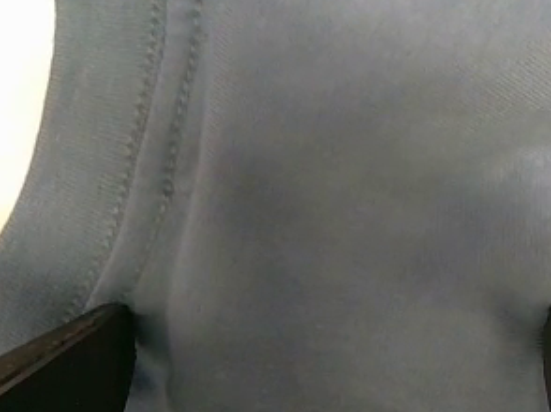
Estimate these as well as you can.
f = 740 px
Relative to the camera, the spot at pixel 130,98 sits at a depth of 14.1 centimetres.
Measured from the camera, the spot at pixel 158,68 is 13.9 centimetres away.
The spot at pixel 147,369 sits 15.3 centimetres from the camera.
